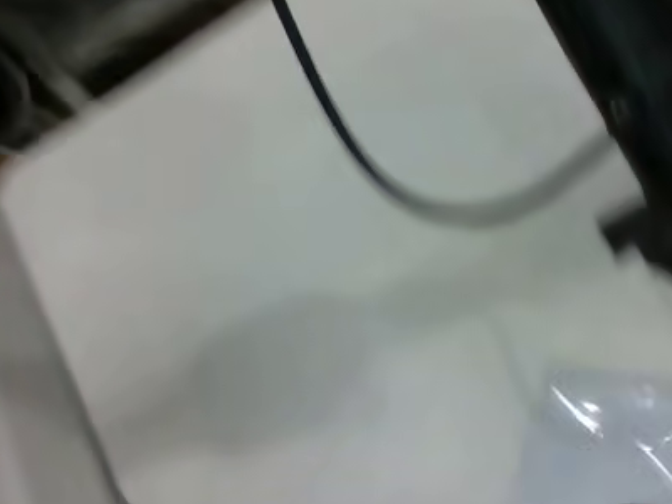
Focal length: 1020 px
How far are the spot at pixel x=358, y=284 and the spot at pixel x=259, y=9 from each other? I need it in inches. 12.9 inches
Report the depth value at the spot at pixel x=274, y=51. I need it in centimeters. 89.1 centimeters
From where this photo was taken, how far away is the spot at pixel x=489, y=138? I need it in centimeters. 73.8 centimeters
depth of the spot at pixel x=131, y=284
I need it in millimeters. 810 millimeters
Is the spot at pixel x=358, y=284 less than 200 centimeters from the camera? yes
